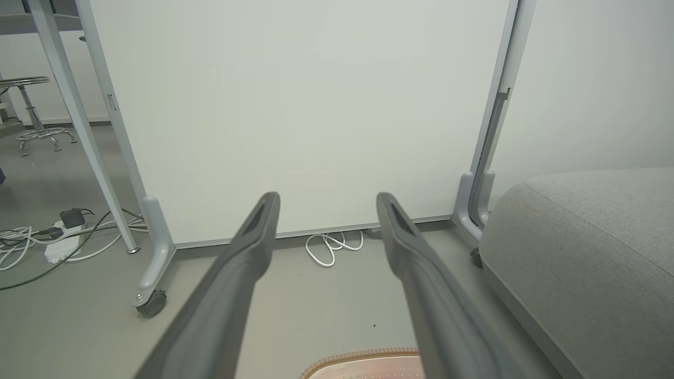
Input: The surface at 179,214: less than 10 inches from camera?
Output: No
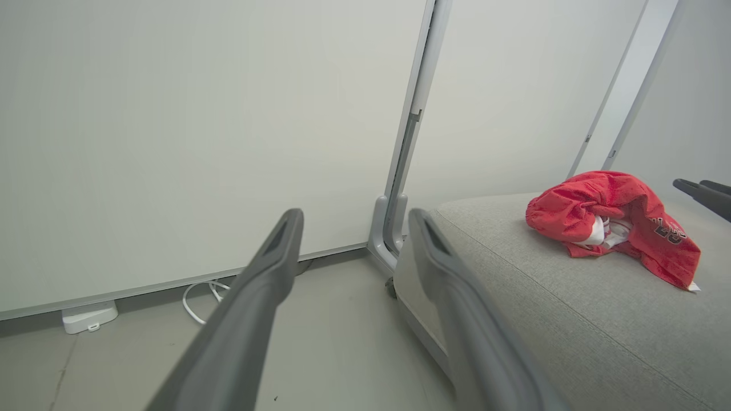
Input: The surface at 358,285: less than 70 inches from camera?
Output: Yes
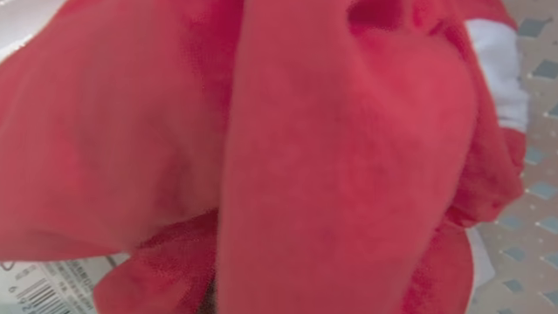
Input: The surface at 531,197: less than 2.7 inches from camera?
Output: No
